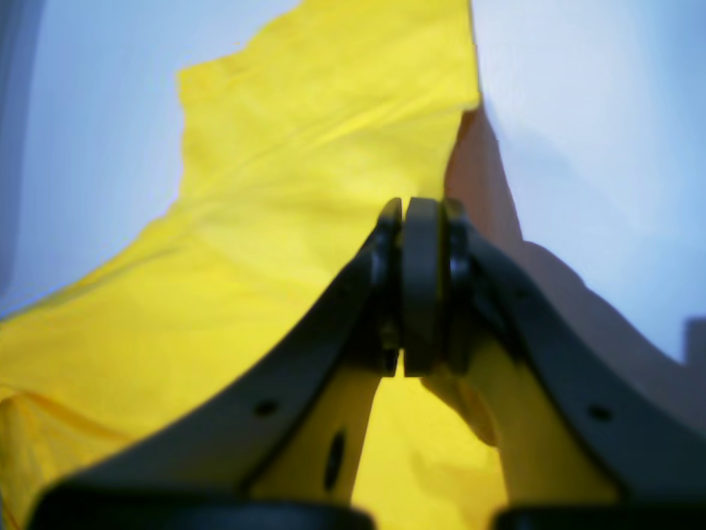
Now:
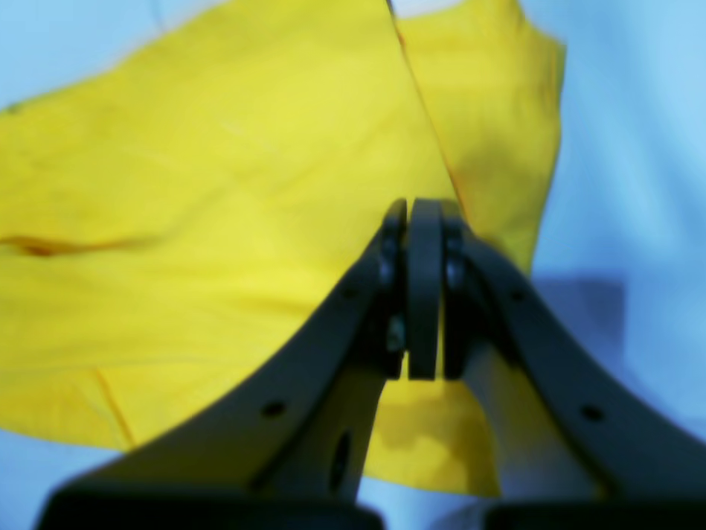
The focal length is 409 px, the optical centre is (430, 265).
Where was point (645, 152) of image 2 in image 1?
out of view
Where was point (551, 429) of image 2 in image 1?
on the gripper
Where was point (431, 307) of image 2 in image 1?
on the gripper
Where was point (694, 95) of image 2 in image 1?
out of view
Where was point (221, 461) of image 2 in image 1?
on the gripper
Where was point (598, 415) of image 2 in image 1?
on the gripper
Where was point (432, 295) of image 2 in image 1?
on the gripper
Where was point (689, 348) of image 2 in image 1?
out of view
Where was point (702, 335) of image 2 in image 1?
out of view
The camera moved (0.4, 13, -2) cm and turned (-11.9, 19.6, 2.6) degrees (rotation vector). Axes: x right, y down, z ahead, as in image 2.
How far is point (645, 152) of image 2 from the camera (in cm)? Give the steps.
Match in image 1: out of view, so can't triangulate
Depth ≈ 16.6 cm
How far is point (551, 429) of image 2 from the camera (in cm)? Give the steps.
Match in image 1: it moves with the camera, so can't triangulate
Depth ≈ 5.8 cm
